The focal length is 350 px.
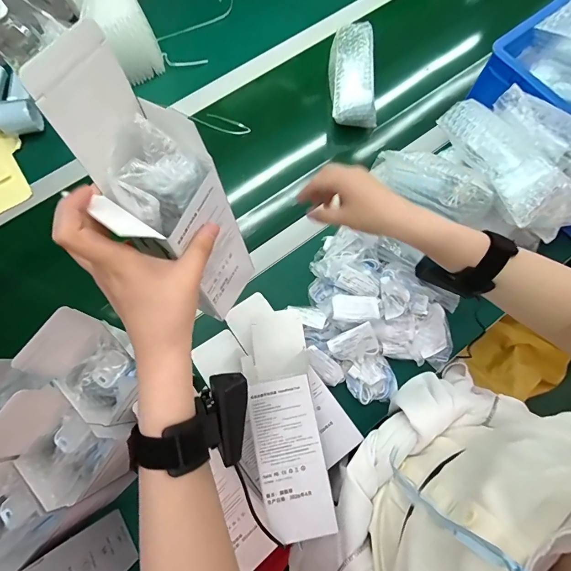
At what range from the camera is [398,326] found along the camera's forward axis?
1.749 ft

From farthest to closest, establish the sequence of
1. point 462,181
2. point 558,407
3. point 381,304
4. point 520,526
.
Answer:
point 558,407 > point 381,304 > point 462,181 > point 520,526

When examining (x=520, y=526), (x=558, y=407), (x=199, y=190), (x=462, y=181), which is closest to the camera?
(x=520, y=526)

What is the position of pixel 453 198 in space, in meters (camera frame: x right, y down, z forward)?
(0.226, -0.117, 0.470)

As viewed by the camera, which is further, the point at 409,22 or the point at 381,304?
the point at 409,22

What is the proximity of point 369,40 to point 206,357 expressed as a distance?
2.114 ft

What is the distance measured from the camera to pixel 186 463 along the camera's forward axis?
0.24 metres

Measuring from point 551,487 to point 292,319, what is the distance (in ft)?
1.03

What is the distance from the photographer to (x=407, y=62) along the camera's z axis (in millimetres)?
1287

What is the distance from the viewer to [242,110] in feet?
3.40

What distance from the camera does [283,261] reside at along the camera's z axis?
601 millimetres

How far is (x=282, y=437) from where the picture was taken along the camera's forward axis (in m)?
0.38

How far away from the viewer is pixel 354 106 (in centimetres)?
62.2

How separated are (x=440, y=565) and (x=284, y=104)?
108.0 centimetres

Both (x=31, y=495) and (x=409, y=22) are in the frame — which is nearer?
(x=31, y=495)

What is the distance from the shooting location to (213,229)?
0.27 metres

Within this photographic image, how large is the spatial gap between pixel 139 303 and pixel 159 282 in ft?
0.06

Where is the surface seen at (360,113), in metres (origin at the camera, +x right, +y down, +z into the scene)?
(0.137, -0.313, 0.636)

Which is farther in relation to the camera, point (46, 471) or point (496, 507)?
point (46, 471)

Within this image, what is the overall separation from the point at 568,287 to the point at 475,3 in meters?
1.26

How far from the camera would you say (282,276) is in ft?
1.97

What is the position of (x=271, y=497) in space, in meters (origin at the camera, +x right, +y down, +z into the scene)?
(-0.015, 0.221, 0.365)

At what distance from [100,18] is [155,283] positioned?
60.1 centimetres
